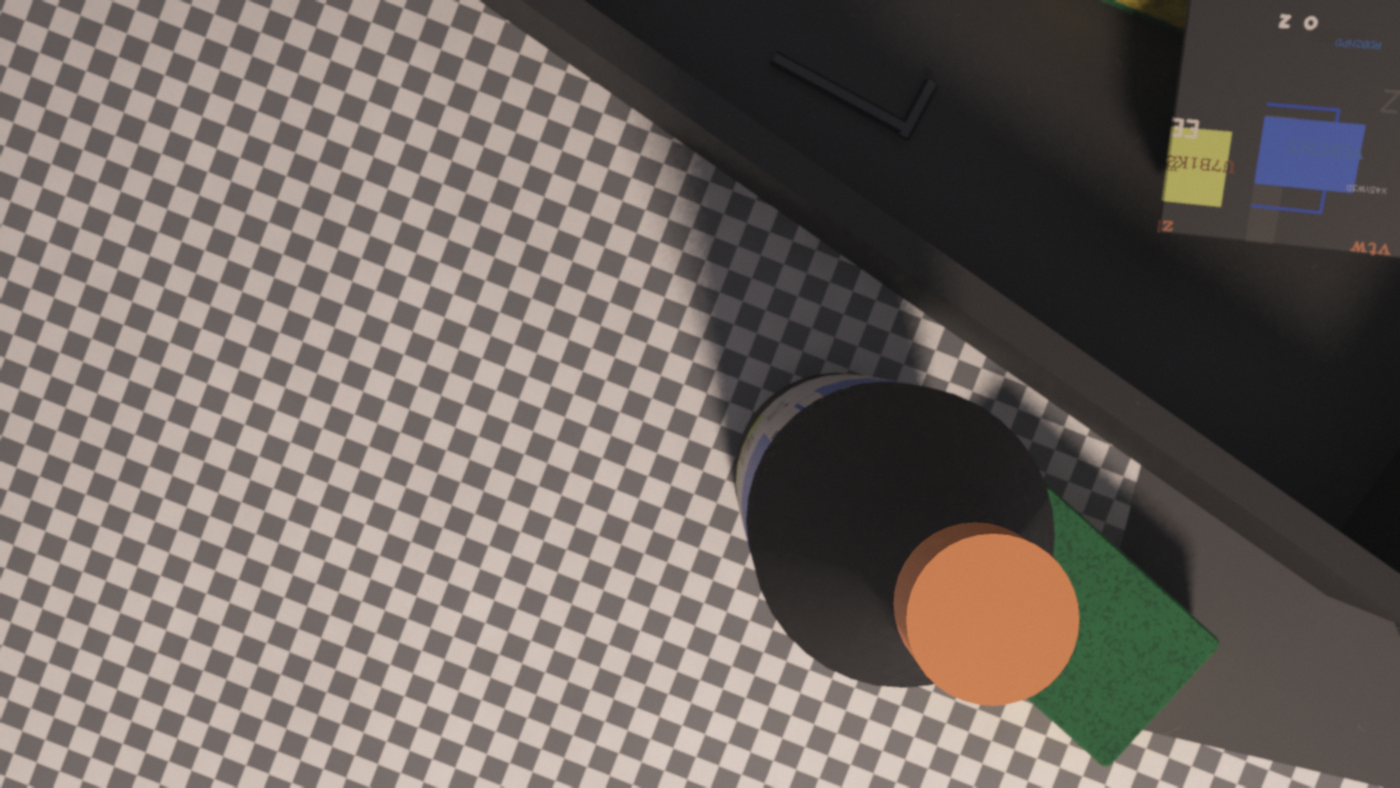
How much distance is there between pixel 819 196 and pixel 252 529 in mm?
248

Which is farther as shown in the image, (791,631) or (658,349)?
(658,349)

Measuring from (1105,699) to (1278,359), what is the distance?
0.465 feet

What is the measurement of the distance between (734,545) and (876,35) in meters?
0.196

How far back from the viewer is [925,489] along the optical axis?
1.072ft

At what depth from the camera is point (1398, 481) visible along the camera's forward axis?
0.543m

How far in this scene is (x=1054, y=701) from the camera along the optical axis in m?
0.535

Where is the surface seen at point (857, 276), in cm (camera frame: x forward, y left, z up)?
(56.0, -5.9, 4.4)

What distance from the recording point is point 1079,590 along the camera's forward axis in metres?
0.534

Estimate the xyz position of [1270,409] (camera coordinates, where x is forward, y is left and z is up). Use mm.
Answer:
(558, -211, -6)

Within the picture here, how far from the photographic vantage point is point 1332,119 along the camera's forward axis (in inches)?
18.99

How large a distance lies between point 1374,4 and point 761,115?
0.678 feet

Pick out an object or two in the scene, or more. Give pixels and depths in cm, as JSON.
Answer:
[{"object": "bottle", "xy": [905, 538], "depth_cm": 29.4}]

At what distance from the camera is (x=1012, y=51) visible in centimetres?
55.4

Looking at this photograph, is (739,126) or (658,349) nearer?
(739,126)

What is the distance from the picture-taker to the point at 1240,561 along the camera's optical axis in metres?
0.563

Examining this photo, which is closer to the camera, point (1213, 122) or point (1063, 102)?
point (1213, 122)

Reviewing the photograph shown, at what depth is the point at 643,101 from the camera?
51.8cm
